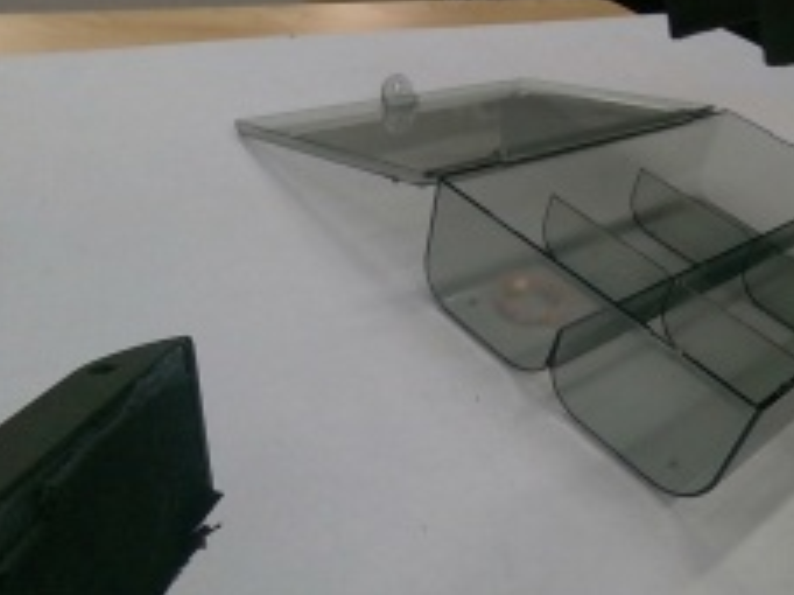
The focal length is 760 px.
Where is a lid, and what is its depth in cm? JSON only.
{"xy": [435, 134], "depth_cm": 35.6}
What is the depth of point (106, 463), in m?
0.067
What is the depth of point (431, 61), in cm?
44.4
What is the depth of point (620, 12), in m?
0.697
